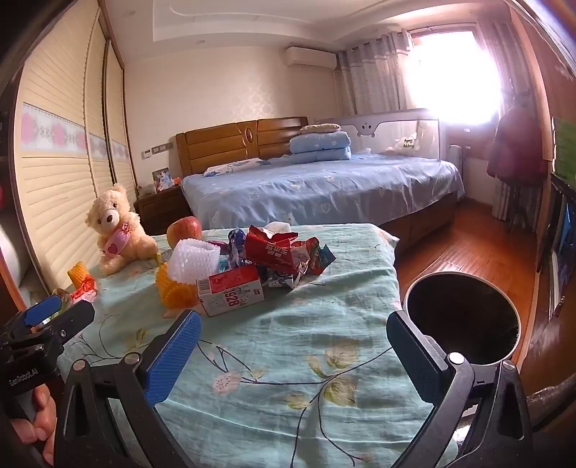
Going straight from the bin at x=464, y=317 to the red-and-white carton at x=230, y=293 covers 39.6 cm.
The range from the camera to the red-and-white carton at x=230, y=293 is 27.3 cm.
In camera coordinates, pixel x=139, y=356 has a depth of 6.2 cm.
